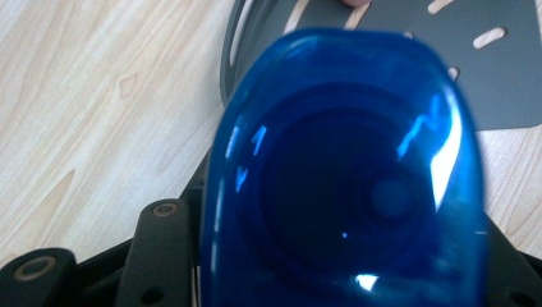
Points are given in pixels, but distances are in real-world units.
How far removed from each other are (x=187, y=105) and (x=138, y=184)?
67 mm

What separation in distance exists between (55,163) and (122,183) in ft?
0.175

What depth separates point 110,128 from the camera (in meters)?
0.203

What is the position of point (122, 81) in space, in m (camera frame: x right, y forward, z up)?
(-0.111, 0.206, 0.054)

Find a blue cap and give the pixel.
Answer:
(345, 186)

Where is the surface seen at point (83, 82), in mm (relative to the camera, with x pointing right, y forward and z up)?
(-140, 207, 53)

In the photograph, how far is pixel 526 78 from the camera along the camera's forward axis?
0.634 ft

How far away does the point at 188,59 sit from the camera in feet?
0.675

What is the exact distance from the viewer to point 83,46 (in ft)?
0.689

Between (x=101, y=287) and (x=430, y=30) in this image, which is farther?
(x=430, y=30)

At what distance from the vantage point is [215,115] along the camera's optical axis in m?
0.201

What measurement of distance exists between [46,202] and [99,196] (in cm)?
4.0

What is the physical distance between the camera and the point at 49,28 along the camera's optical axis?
21.3 centimetres

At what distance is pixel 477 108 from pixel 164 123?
0.223 meters

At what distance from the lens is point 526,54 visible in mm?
194

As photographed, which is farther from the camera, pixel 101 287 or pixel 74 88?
pixel 74 88

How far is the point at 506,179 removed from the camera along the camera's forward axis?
188 mm

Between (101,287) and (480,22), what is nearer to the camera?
(101,287)
